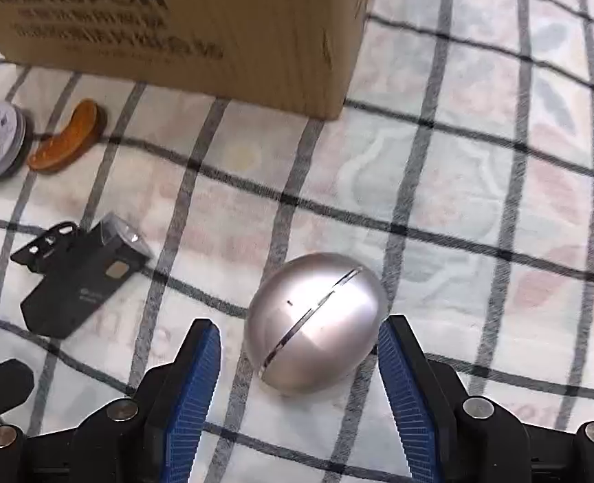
Operator: What's the distance to the point at (69,6) from the camera position?
Robot: About 14.3 cm from the camera.
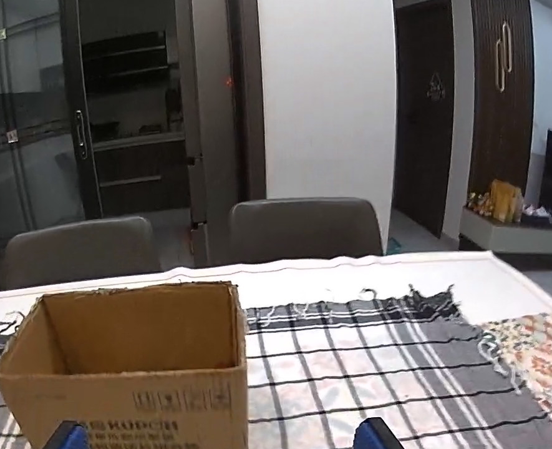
Operator: What's the distance to the point at (125,158) from the camera position?
Robot: About 331.5 cm from the camera.
